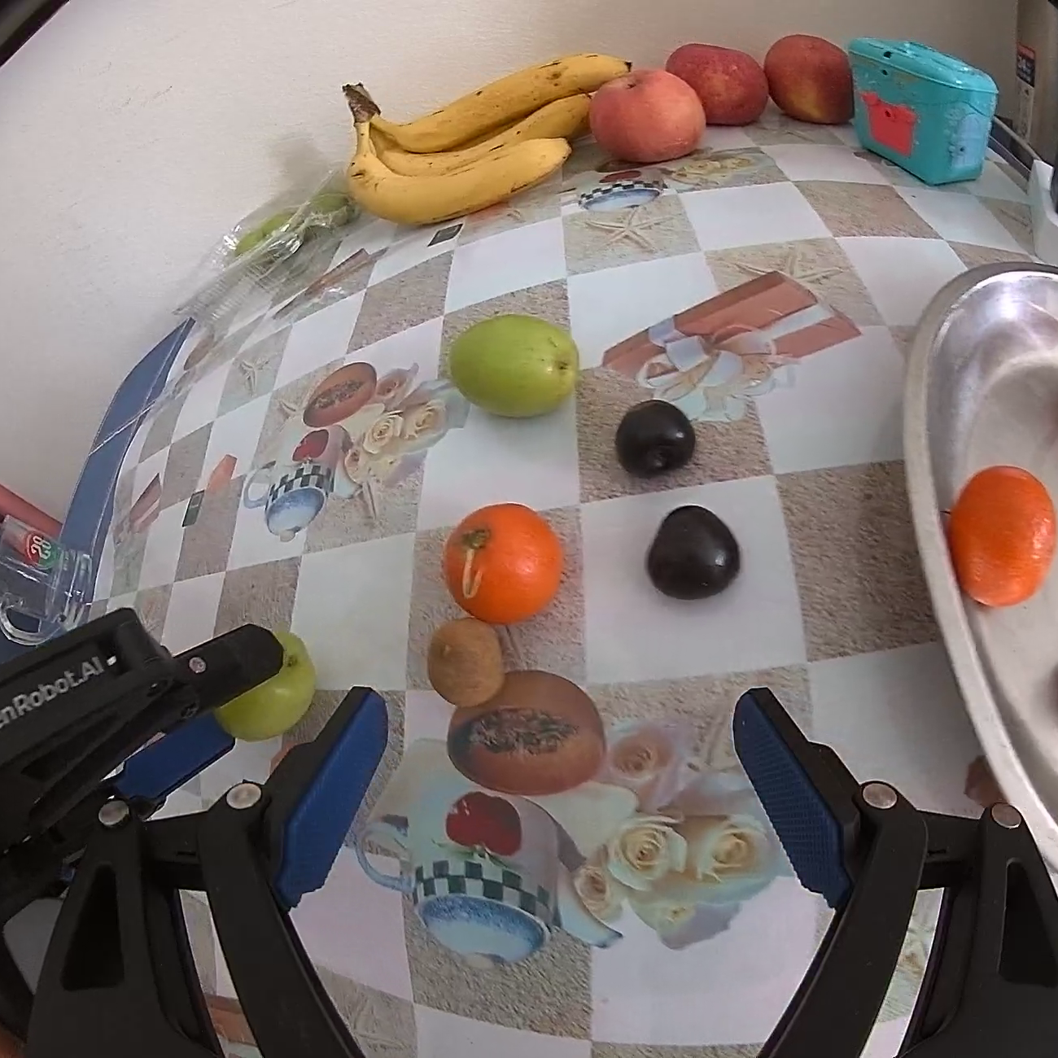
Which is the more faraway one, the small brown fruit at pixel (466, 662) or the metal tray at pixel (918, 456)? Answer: the small brown fruit
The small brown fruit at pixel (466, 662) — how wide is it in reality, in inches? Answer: 0.9 inches
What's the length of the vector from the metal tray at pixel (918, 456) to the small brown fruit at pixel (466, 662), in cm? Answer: 13.9 centimetres
